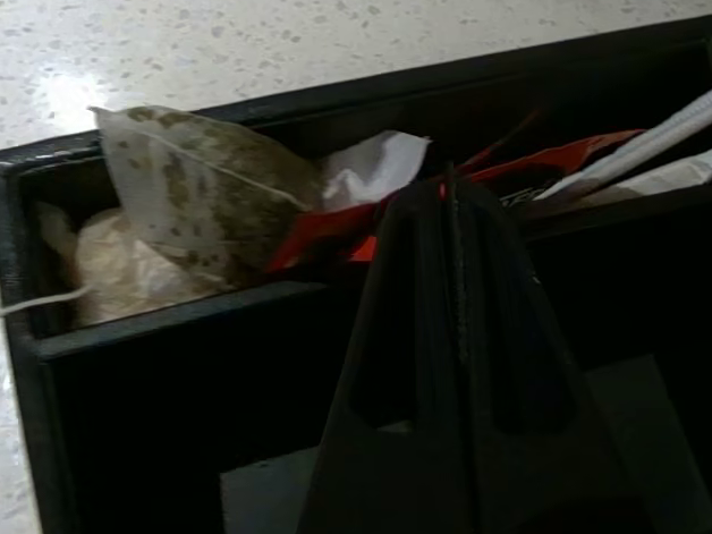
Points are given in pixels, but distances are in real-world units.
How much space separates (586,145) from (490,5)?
135mm

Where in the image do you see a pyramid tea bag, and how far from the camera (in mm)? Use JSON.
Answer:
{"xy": [200, 181], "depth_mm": 137}

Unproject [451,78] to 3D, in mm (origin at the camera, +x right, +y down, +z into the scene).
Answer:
(21, -41, 156)

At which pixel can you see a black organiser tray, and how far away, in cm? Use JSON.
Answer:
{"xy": [31, 273], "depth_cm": 14.3}

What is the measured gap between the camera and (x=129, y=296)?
149mm

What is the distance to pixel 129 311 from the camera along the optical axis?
148mm

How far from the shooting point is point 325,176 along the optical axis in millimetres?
156

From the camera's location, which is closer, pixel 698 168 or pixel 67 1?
pixel 698 168

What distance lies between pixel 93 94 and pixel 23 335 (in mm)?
143

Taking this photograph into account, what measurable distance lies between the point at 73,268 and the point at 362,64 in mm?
149

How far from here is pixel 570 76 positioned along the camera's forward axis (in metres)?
0.161

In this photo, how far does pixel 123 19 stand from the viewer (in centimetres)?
26.8

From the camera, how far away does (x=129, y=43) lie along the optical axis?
0.265m

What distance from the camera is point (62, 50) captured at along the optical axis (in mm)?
263

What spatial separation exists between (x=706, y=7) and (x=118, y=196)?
0.244 meters

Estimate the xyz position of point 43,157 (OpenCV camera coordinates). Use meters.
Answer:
(-0.061, -0.022, 0.145)

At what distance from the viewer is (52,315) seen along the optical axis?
14.4 cm

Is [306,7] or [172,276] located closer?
[172,276]

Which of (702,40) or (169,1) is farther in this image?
(169,1)
